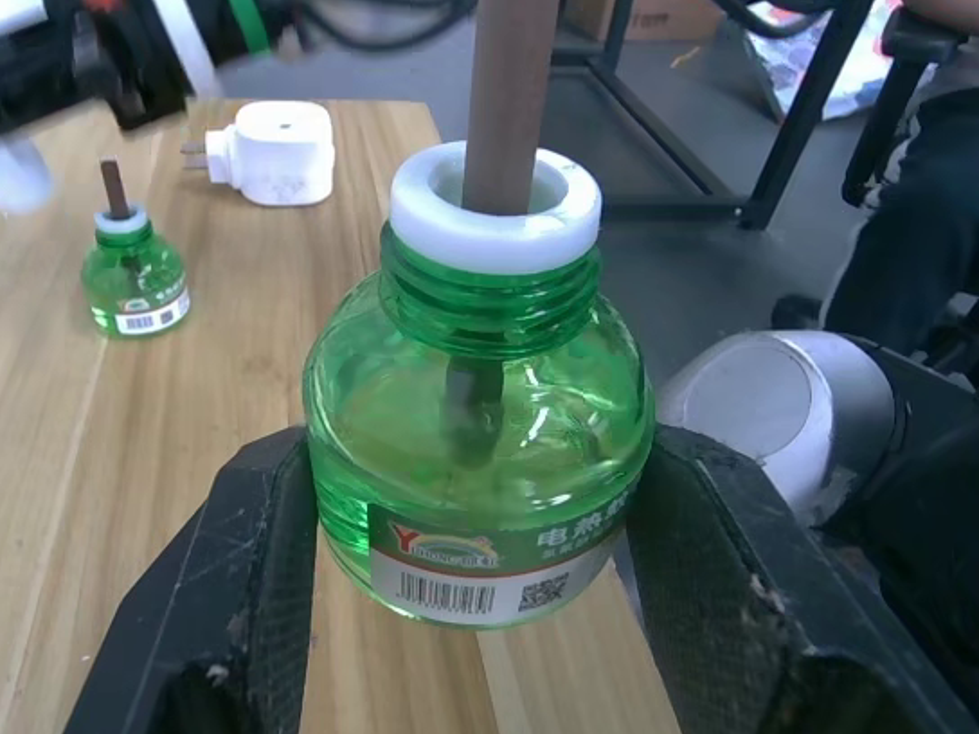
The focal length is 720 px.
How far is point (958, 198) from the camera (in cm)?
95.4
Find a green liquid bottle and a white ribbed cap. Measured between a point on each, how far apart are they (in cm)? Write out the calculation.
Green liquid bottle: at (135, 294), depth: about 29.9 cm
White ribbed cap: at (544, 240), depth: about 6.7 cm
Difference across the image: about 12.6 cm
Depth difference = 29.9 - 6.7 = 23.2 cm
Total distance = sqrt(difference across the image^2 + depth difference^2) = sqrt(12.6^2 + 23.2^2) = 26.4 cm
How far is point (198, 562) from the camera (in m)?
0.066
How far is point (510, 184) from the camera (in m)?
0.069
